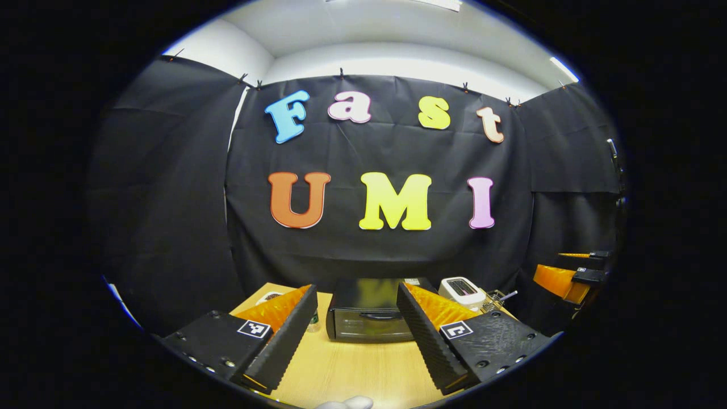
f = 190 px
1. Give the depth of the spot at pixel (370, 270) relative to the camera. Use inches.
31.5
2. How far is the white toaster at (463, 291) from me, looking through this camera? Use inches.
19.1
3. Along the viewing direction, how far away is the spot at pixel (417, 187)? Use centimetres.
81.1
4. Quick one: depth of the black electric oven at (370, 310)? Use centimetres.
37.8
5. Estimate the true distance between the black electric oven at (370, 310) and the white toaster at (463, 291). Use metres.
0.344
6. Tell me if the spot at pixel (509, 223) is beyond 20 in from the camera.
yes
